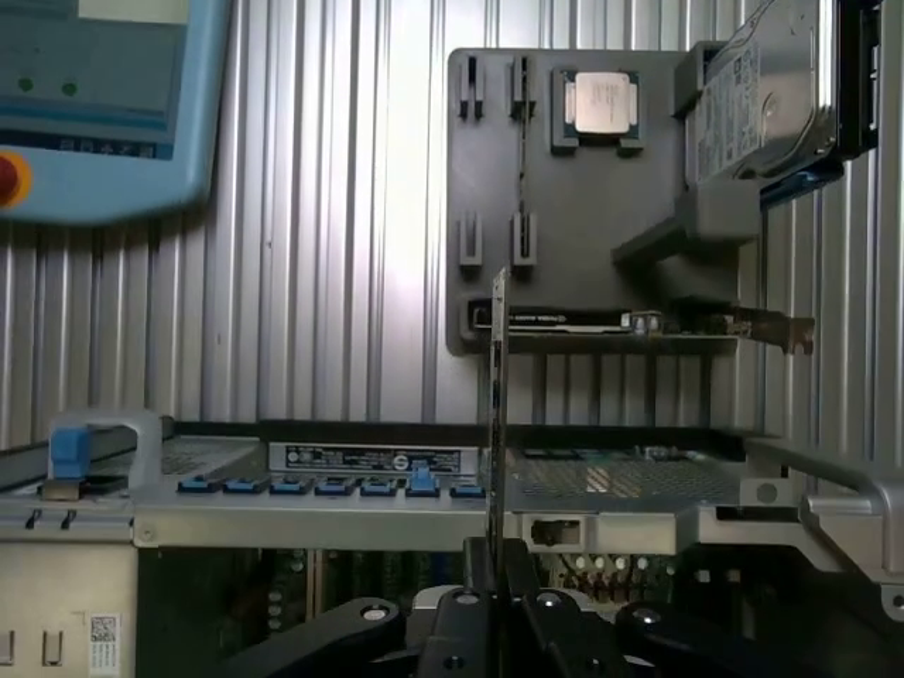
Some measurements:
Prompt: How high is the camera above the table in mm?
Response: 398 millimetres.

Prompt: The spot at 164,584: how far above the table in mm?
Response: 145 millimetres.

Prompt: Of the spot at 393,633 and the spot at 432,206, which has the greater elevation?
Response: The spot at 393,633.

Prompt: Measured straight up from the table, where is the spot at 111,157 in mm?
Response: 39 millimetres.

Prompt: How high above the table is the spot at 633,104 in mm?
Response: 21 millimetres.

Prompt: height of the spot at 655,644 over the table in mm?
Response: 312 millimetres.

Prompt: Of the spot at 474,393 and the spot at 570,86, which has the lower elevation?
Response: The spot at 474,393.

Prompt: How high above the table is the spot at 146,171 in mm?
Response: 38 millimetres.

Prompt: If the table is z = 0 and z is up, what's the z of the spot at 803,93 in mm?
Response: 143 millimetres.

